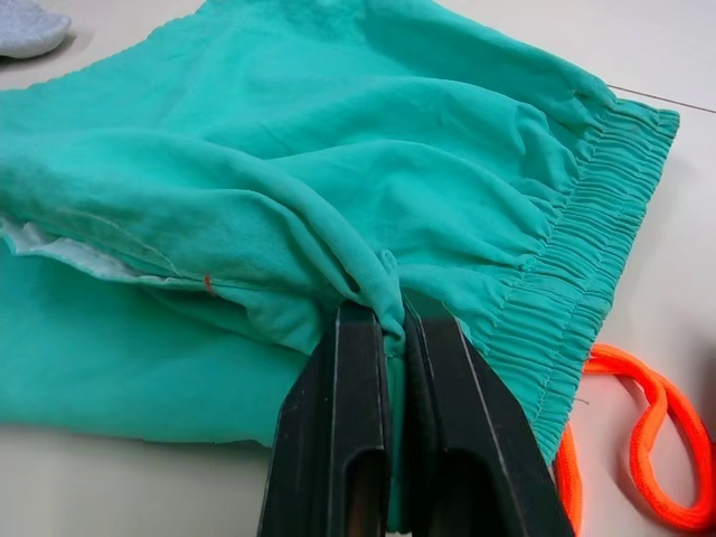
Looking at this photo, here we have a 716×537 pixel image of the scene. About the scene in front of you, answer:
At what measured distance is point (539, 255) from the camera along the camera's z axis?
0.126 metres

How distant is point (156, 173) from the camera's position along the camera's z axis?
111 millimetres

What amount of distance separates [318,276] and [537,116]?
12.8cm

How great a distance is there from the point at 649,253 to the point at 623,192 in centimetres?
2.5

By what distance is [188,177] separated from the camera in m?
0.109

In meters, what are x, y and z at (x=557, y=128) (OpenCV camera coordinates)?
(0.078, -0.054, 0.173)

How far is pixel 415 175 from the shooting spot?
0.471ft

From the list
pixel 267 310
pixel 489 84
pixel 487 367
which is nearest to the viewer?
pixel 487 367

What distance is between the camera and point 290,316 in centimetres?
9.3

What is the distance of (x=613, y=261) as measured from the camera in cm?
13.0

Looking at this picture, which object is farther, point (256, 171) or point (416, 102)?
point (416, 102)

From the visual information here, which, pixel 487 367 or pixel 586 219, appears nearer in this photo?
pixel 487 367

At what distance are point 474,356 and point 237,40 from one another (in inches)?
10.33

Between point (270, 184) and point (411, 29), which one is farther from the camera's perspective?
point (411, 29)

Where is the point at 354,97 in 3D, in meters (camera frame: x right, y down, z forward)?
(-0.002, -0.065, 0.173)

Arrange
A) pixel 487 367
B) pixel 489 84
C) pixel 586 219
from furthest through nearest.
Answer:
1. pixel 489 84
2. pixel 586 219
3. pixel 487 367

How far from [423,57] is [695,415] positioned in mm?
186

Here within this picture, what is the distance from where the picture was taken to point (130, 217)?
9.9 centimetres

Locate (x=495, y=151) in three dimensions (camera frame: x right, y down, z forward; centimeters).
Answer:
(5.2, -4.3, 16.8)

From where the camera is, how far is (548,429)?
0.105 metres

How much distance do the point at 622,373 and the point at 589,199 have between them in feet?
0.183

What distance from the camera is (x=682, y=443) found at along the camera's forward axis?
12.1 cm

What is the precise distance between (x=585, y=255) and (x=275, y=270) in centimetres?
9.1
